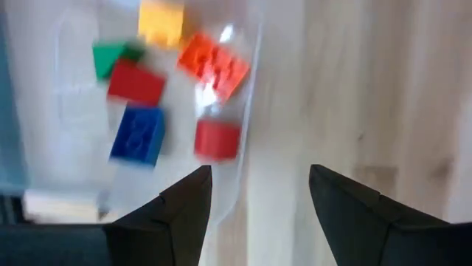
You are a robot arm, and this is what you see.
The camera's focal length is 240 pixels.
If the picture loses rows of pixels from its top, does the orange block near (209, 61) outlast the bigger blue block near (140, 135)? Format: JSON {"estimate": "no"}
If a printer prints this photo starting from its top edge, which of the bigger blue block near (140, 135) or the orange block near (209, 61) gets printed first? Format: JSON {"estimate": "the orange block"}
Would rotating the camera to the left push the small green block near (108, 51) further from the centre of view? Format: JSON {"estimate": "no"}
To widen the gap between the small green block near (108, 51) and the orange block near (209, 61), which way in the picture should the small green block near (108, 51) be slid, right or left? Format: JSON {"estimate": "left"}
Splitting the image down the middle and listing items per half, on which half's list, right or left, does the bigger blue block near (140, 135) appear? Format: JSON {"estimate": "left"}
